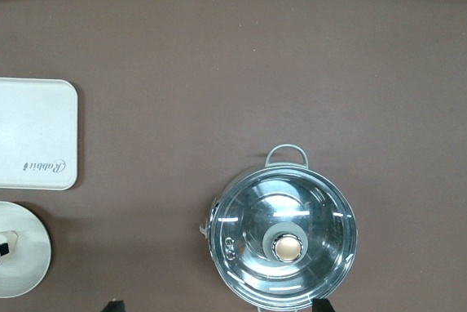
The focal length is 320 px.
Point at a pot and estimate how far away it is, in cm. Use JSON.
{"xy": [286, 242], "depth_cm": 46.8}
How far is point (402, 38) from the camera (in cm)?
61.5
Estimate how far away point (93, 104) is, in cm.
63.1
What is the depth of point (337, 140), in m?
0.63
